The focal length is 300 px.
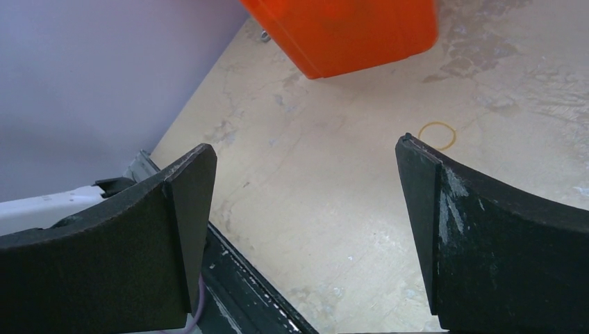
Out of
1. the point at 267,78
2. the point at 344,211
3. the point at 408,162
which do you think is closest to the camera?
the point at 408,162

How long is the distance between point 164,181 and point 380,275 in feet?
1.078

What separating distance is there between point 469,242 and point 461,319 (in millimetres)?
27

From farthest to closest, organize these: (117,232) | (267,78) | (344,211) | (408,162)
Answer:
(267,78) → (344,211) → (408,162) → (117,232)

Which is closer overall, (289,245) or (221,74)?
(289,245)

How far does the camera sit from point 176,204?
0.102 m

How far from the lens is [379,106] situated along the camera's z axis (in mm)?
481

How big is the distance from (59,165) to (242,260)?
18.41 inches

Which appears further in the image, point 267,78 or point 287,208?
point 267,78

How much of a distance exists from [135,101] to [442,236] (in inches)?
29.37

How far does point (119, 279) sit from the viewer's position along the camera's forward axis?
0.076 m

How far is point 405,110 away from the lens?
45.2 cm

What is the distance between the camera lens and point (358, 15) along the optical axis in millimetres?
416

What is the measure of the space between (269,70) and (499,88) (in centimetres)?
45.6

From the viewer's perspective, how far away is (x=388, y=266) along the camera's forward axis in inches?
14.49

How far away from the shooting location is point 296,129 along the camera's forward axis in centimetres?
55.4

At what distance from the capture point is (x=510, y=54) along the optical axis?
0.404 meters

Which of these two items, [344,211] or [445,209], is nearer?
[445,209]

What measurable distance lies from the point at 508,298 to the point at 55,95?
76.0cm

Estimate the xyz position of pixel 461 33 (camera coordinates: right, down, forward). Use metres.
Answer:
(0.248, -0.212, 0.460)

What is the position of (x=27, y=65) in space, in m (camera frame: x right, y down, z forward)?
(-0.499, -0.193, 0.545)

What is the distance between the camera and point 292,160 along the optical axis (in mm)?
526

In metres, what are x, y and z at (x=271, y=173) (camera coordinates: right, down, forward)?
(-0.052, 0.004, 0.537)
